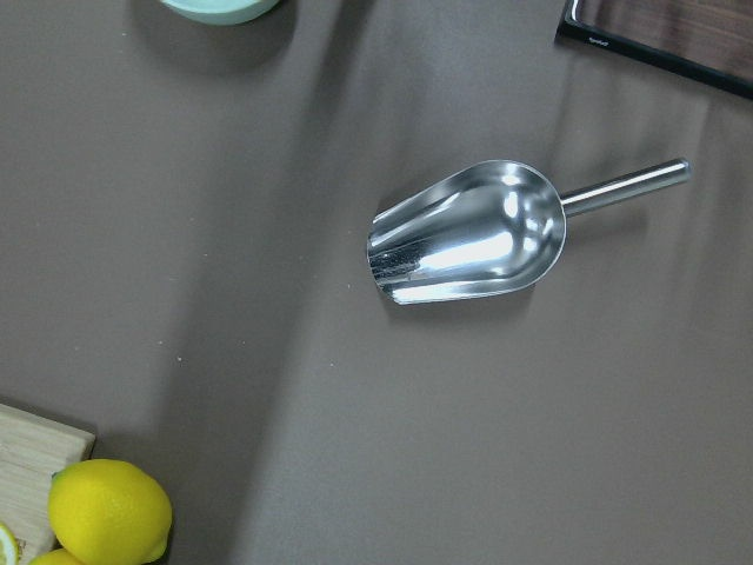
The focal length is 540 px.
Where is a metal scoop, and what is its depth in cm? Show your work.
Location: (479, 234)
Endpoints: (501, 160), (553, 263)
Size in pixels = sqrt((553 - 501)^2 + (263 - 160)^2) = 115 px
True size ≈ 8.4 cm
Distance from the camera = focal length * true size / size in pixels = 540 * 8.4 / 115 = 39.4 cm
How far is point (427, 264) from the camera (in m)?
0.41
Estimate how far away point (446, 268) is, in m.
0.41
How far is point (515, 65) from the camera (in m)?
0.44
